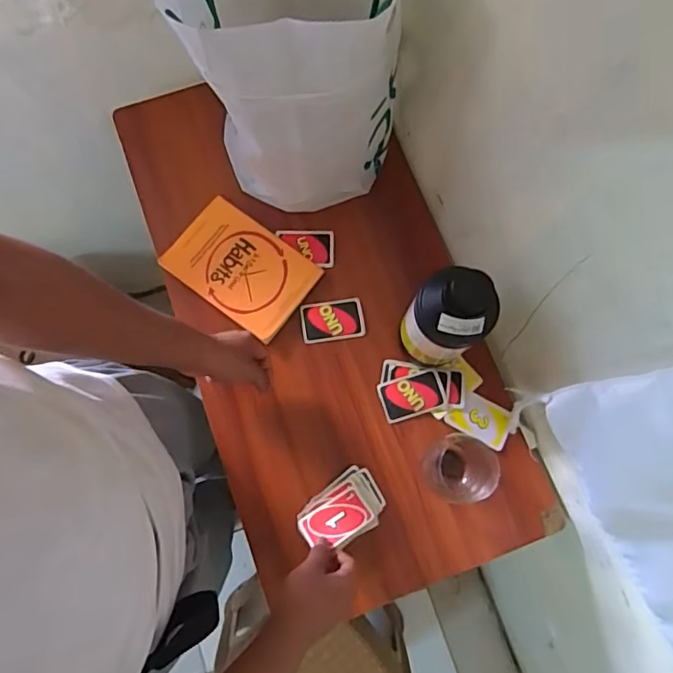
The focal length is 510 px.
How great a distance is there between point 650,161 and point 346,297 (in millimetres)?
444

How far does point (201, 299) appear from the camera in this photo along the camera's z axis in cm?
74.0

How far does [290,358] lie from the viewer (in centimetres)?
72.7

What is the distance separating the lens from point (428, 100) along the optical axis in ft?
2.155

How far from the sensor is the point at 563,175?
0.457 meters

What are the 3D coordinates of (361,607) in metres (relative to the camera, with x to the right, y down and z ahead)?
(0.030, 0.329, 0.627)

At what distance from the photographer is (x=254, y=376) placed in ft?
2.081

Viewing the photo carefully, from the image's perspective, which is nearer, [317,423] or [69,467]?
[69,467]

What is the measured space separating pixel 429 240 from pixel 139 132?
0.481 metres

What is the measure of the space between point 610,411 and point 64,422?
44.6 centimetres

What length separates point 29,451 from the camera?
30.6 centimetres

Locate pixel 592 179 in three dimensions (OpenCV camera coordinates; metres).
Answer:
(0.208, -0.127, 0.420)

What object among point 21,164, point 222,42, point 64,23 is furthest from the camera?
point 21,164

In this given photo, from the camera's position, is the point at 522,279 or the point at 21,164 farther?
the point at 21,164

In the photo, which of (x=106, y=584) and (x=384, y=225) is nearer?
(x=106, y=584)

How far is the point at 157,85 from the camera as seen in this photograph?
77.6 centimetres

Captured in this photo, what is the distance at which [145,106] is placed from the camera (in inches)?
31.41

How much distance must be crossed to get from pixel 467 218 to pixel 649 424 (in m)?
0.372

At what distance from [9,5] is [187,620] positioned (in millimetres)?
707

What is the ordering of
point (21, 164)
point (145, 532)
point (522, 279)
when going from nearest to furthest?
point (145, 532)
point (522, 279)
point (21, 164)

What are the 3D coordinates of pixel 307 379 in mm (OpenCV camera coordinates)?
(-41, 60, 714)

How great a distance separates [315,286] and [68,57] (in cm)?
43.7

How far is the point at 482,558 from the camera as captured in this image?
67.8 cm
